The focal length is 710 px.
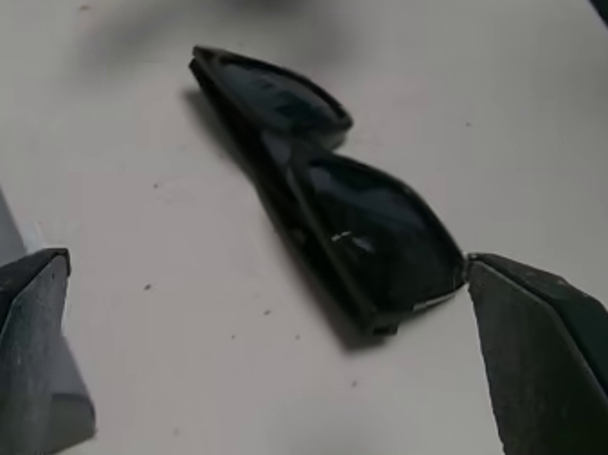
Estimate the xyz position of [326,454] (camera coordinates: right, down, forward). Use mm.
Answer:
(5, 57, 184)

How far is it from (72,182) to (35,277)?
15.9 cm

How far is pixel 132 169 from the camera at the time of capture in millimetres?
258

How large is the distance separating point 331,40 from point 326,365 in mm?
176

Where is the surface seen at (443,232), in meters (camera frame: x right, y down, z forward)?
(0.042, 0.001, 0.230)

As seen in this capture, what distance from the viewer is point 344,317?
215 mm

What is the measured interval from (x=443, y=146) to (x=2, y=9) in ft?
0.76

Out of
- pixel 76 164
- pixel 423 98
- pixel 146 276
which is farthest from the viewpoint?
pixel 423 98

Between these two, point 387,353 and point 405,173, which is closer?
point 387,353

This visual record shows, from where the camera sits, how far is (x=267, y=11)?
34.6 cm

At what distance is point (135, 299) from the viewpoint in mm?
215

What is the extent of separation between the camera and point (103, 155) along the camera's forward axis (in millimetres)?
263

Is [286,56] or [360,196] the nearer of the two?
[360,196]

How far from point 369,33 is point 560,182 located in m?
0.12

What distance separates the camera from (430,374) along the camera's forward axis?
0.663 ft

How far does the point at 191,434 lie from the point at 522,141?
0.17 meters

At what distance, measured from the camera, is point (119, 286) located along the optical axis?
0.718 ft

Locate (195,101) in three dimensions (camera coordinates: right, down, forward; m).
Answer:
(-0.045, -0.052, 0.290)

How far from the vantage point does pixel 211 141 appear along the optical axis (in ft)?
0.89

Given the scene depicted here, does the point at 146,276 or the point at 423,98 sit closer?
the point at 146,276

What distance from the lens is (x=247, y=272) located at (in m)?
0.23

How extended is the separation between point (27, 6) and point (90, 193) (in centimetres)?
15.7

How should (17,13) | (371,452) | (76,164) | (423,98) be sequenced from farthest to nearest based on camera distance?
(17,13), (423,98), (76,164), (371,452)
